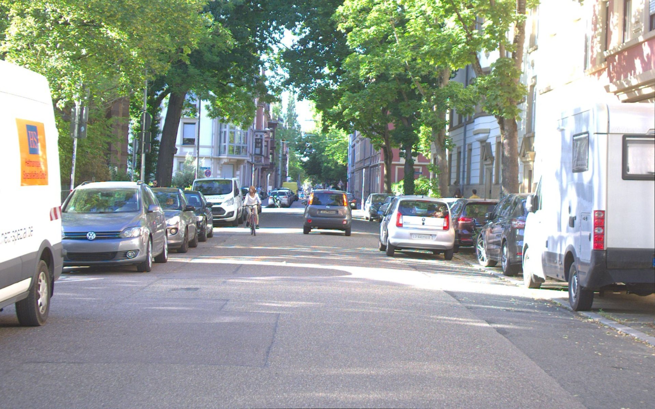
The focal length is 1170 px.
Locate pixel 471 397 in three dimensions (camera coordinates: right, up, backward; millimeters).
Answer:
(1119, -1496, -8917)

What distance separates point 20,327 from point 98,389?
12.5 ft

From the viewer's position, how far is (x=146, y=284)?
56.7 ft

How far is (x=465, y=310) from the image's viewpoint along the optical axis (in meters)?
15.6

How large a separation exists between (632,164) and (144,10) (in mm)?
11688

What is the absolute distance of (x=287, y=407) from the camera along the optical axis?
26.5ft

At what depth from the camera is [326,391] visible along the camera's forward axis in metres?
8.69

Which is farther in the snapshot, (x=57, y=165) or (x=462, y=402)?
(x=57, y=165)

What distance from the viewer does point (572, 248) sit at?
1689 centimetres

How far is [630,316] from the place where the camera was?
1575cm

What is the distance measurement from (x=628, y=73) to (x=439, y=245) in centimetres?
610

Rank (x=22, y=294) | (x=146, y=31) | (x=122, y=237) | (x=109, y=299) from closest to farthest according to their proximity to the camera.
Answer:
(x=22, y=294), (x=109, y=299), (x=122, y=237), (x=146, y=31)

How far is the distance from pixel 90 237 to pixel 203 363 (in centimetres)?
995

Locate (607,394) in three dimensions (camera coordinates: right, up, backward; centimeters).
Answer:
(227, -155, -942)

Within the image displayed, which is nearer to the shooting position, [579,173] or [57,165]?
[57,165]

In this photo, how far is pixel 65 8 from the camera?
22.4 metres

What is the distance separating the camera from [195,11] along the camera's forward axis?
24.6 metres

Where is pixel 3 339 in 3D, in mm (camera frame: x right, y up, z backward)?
(-3046, -1311, -11062)

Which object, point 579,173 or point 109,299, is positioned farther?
point 579,173

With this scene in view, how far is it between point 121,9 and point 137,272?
583cm

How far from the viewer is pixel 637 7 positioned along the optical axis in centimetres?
2778

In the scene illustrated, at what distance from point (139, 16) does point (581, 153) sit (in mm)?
10506

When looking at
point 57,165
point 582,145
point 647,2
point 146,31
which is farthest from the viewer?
point 647,2
